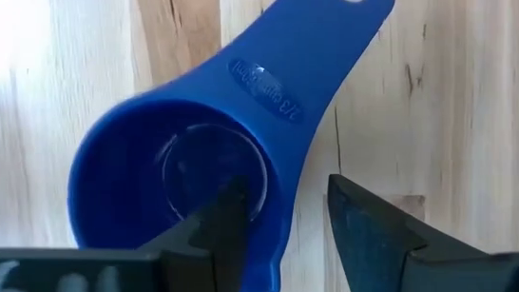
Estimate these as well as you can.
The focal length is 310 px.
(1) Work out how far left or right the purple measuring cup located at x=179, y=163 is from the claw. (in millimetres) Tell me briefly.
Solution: Should be 49 millimeters left.
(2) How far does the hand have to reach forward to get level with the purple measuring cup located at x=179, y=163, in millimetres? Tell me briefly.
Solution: I'd say 30 millimeters.
